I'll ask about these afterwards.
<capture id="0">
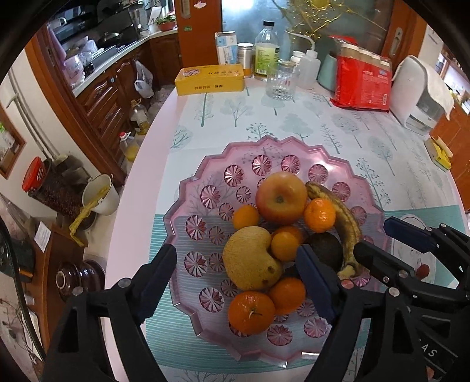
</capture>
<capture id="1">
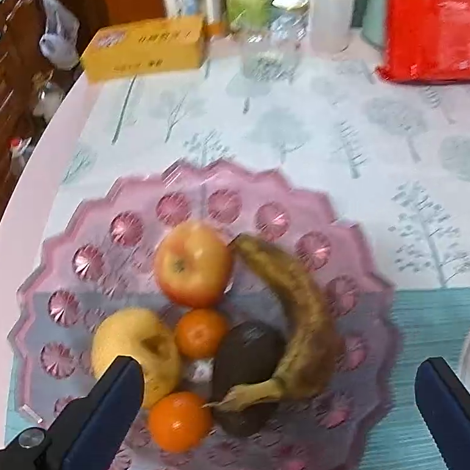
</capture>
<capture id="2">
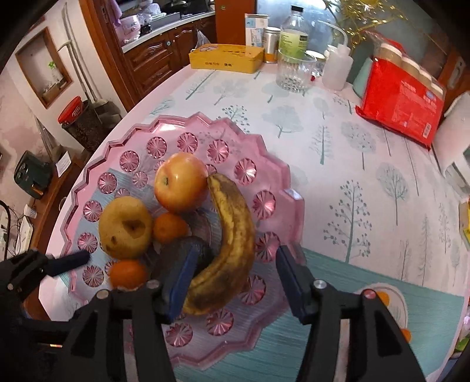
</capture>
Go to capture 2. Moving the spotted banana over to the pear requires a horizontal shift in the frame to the left.
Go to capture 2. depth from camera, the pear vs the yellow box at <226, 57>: closer
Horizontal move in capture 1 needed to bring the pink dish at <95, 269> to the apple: right.
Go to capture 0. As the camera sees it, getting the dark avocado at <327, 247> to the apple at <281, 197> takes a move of 2 inches left, 2 inches up and 1 inch forward.
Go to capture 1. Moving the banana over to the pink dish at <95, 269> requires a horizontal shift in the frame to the left.
